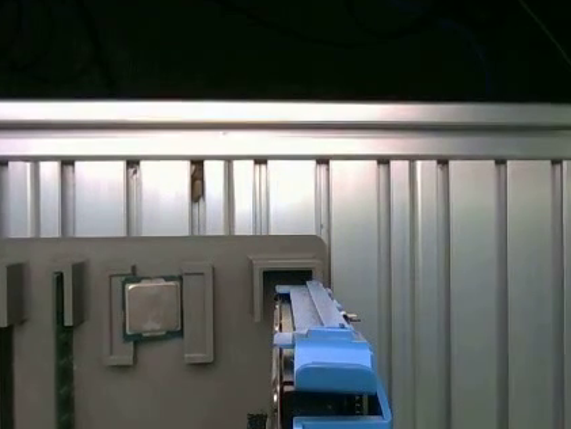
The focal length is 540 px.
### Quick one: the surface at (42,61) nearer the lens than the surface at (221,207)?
No

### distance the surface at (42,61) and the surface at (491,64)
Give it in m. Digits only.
1.002

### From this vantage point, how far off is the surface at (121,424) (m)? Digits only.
0.323

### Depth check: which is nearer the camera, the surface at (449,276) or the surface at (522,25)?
surface at (449,276)

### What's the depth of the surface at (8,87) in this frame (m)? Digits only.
1.153

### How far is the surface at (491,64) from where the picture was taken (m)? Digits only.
1.241

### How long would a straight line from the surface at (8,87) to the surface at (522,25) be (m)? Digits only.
1.163

